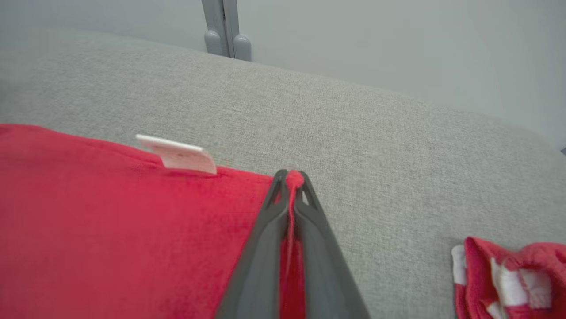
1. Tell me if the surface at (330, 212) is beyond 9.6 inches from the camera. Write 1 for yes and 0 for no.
0
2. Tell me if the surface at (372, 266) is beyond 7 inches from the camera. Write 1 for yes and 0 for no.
0
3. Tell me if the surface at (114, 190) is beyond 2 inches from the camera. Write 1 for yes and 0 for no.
1
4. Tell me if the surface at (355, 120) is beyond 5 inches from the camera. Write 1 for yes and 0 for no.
1
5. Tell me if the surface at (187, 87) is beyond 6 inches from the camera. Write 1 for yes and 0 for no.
1
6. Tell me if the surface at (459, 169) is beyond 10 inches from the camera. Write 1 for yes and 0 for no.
0
